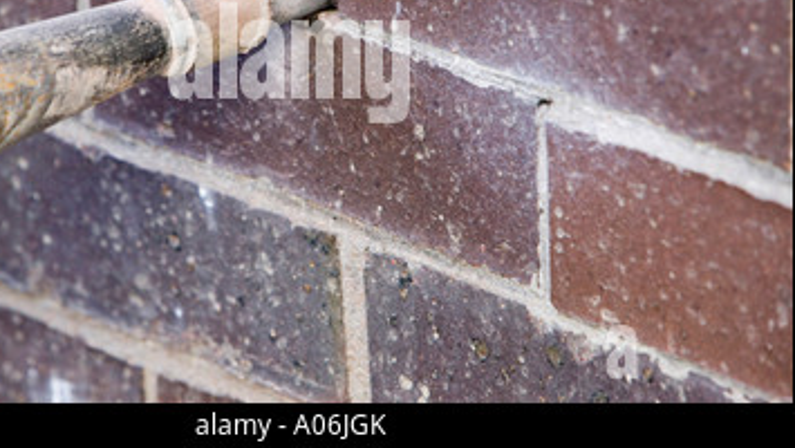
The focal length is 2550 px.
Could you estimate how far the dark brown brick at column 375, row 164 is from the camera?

0.995 m

